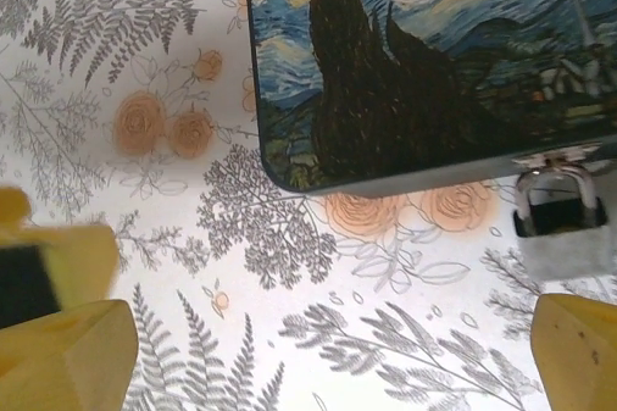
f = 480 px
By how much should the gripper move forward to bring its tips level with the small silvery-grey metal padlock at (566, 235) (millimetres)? 59mm
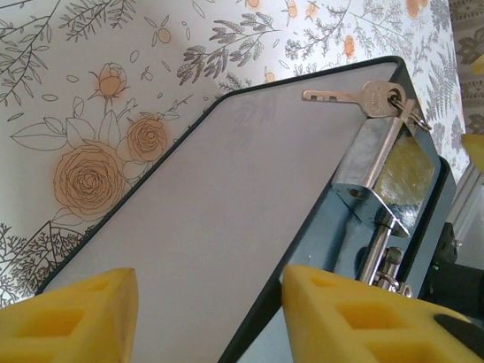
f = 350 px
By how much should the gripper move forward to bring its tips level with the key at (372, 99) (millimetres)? 51mm
